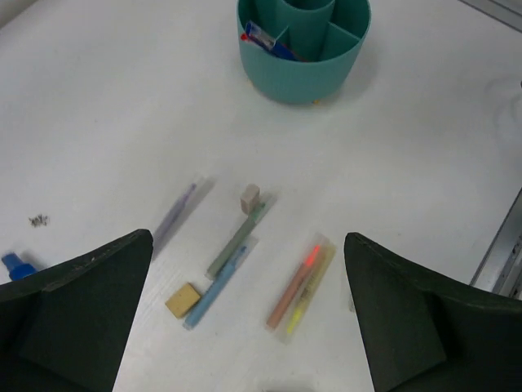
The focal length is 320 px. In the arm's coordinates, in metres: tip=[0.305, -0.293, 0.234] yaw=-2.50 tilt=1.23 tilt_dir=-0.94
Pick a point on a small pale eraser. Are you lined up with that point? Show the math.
Small pale eraser: at (182, 301)
Going straight down, the gripper lands at: (247, 282)
Gap right in the picture ≈ -0.068 m
Gap up in the picture ≈ -0.021 m
Picture right, in the arm's axes = (cos(yaw), sin(yaw)) = (cos(-2.50), sin(-2.50)) = (-0.801, -0.598)
Picture up, in the arm's axes = (-sin(yaw), cos(yaw)) = (0.598, -0.801)
Move = gap right * picture right + gap up * picture up = -0.068 * (-0.801, -0.598) + (-0.021) * (0.598, -0.801) = (0.042, 0.057) m
New position = tip + move = (0.305, -0.293) + (0.042, 0.057) = (0.347, -0.236) m
Length of the move = sqrt(0.042^2 + 0.057^2) = 0.071 m
Lined up (within 0.02 m)? 0.071 >= 0.02, so no
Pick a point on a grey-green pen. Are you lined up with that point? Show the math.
Grey-green pen: at (247, 226)
Going straight down, the gripper lands at: (247, 282)
Gap right in the picture ≈ 0.000 m
Gap up in the picture ≈ 0.061 m
Picture right, in the arm's axes = (cos(yaw), sin(yaw)) = (cos(-2.50), sin(-2.50)) = (-0.801, -0.598)
Picture up, in the arm's axes = (-sin(yaw), cos(yaw)) = (0.598, -0.801)
Move = gap right * picture right + gap up * picture up = 0.000 * (-0.801, -0.598) + 0.061 * (0.598, -0.801) = (0.036, -0.049) m
New position = tip + move = (0.305, -0.293) + (0.036, -0.049) = (0.341, -0.342) m
Length of the move = sqrt(0.036^2 + (-0.049)^2) = 0.061 m
Lined up (within 0.02 m)? 0.061 >= 0.02, so no
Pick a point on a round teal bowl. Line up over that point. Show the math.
Round teal bowl: at (325, 32)
Going straight down, the gripper lands at: (247, 282)
Gap right in the picture ≈ 0.083 m
Gap up in the picture ≈ 0.259 m
Picture right, in the arm's axes = (cos(yaw), sin(yaw)) = (cos(-2.50), sin(-2.50)) = (-0.801, -0.598)
Picture up, in the arm's axes = (-sin(yaw), cos(yaw)) = (0.598, -0.801)
Move = gap right * picture right + gap up * picture up = 0.083 * (-0.801, -0.598) + 0.259 * (0.598, -0.801) = (0.088, -0.257) m
New position = tip + move = (0.305, -0.293) + (0.088, -0.257) = (0.393, -0.550) m
Length of the move = sqrt(0.088^2 + (-0.257)^2) = 0.272 m
Lined up already (within 0.02 m)? 0.272 >= 0.02, so no
